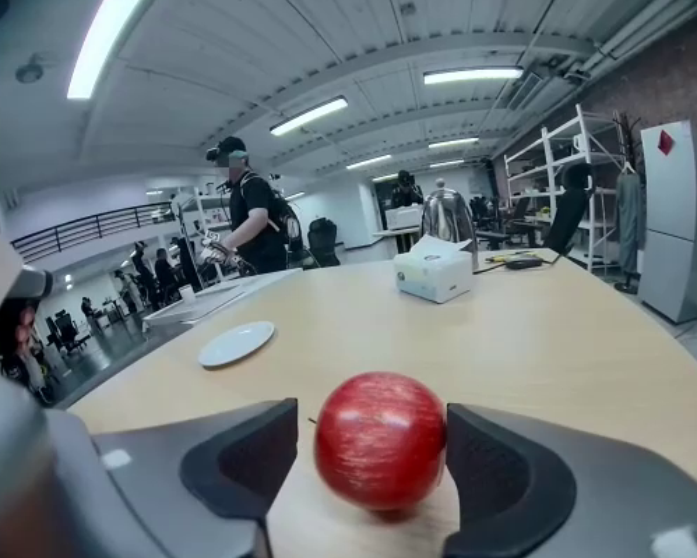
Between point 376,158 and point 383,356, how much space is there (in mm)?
5658

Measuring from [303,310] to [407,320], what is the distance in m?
0.249

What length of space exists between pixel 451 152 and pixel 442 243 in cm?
585.8

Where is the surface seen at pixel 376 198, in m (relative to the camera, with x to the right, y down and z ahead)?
(0.725, -2.175, 5.530)

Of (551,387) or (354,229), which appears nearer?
(551,387)

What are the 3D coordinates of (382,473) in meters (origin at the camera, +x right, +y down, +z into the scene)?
(0.011, 0.075, 0.061)

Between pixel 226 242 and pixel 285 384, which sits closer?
pixel 285 384

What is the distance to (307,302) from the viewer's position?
0.531 metres

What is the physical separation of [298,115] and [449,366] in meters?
3.281

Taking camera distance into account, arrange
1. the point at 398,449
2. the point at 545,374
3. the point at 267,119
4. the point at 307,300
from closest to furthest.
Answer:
1. the point at 398,449
2. the point at 545,374
3. the point at 307,300
4. the point at 267,119

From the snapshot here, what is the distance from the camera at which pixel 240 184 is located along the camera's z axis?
122.8 centimetres

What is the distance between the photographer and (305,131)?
3021 mm

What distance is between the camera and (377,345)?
0.275 m

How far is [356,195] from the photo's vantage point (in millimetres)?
5272

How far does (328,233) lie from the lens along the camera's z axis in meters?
2.883

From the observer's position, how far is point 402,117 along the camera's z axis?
3.404 m

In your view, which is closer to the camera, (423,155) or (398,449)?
(398,449)

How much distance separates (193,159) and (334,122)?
249.5cm

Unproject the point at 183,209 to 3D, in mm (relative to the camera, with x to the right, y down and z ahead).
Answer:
(-2510, -1085, 2787)

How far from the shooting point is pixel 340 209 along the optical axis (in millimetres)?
5540

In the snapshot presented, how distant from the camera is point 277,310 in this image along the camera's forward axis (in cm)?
52.5

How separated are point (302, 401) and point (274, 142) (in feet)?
15.502

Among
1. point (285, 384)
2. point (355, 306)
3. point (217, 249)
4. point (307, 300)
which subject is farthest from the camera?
point (217, 249)
